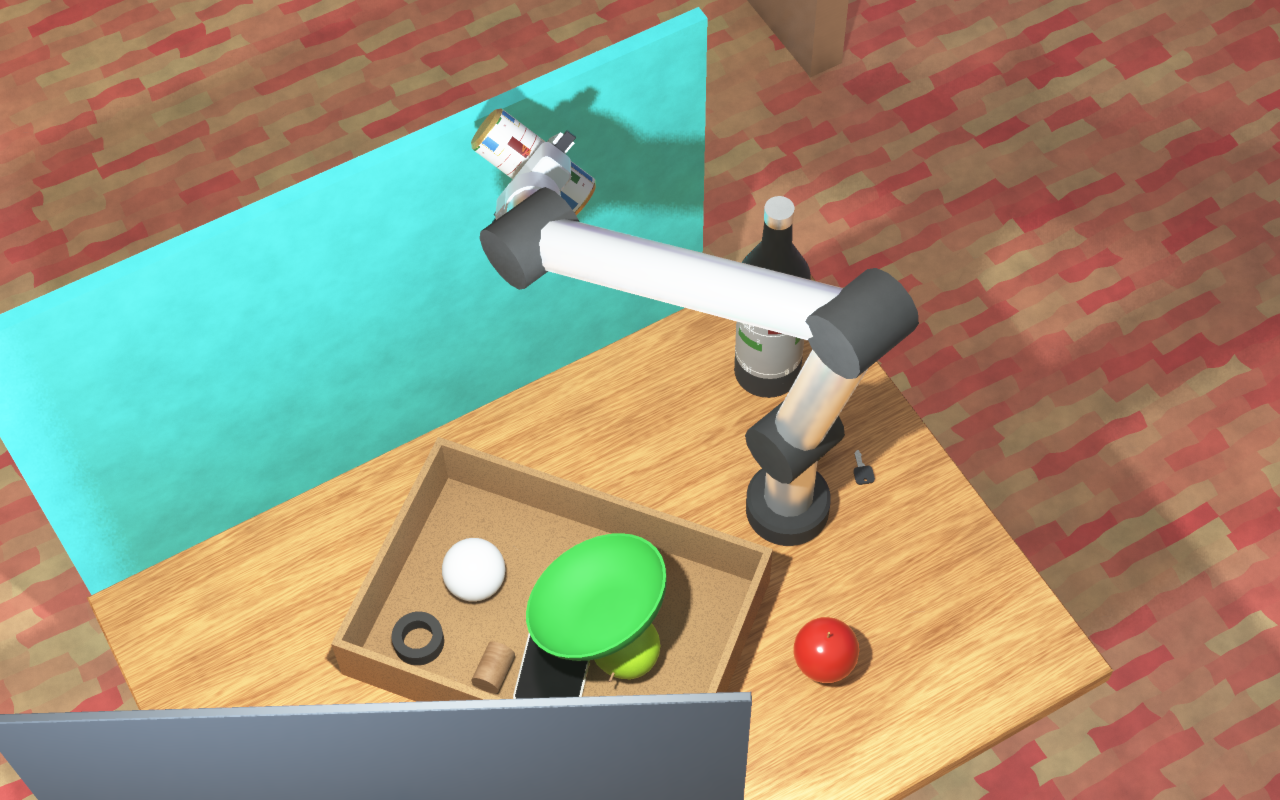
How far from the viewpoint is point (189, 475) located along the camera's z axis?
2415 mm

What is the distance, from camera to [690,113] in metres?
2.378

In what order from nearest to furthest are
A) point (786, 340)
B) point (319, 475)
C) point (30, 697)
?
1. point (786, 340)
2. point (319, 475)
3. point (30, 697)

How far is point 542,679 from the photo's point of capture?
79.03 inches

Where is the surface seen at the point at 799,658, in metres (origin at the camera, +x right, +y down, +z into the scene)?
(0.162, 0.263, 1.982)

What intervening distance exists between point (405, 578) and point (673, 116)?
67.2 centimetres

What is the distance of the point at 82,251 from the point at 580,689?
5.117ft

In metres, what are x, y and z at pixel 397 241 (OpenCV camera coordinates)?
(-0.283, -0.185, 2.270)

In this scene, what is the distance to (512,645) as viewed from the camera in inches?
80.20

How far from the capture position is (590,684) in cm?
201.3

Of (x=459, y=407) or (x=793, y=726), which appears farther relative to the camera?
(x=459, y=407)

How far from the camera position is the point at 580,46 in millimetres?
3408

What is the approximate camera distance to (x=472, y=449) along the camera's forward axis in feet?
6.823

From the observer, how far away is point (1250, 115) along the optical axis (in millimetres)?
3303

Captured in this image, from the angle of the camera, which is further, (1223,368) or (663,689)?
(1223,368)

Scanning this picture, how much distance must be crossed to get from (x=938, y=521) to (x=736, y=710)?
0.668 meters

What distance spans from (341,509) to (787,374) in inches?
20.21

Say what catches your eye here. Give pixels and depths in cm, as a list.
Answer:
- key (862, 471): 214.1 cm
